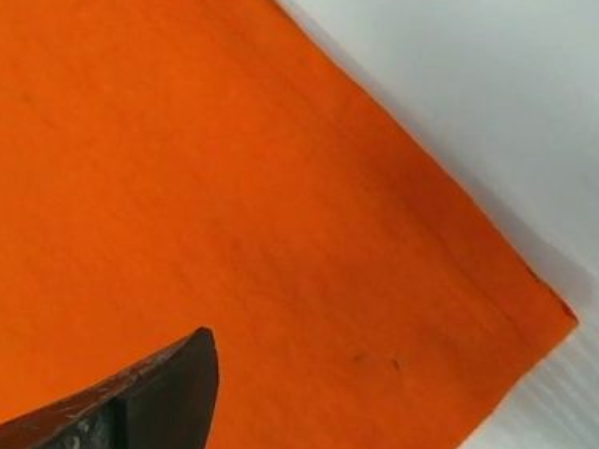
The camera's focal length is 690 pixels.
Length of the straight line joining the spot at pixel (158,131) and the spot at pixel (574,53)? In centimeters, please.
13.0 cm
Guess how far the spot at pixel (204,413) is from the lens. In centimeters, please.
14.5 cm
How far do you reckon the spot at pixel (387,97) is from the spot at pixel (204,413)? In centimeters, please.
9.8 cm
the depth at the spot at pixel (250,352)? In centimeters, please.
22.1 cm
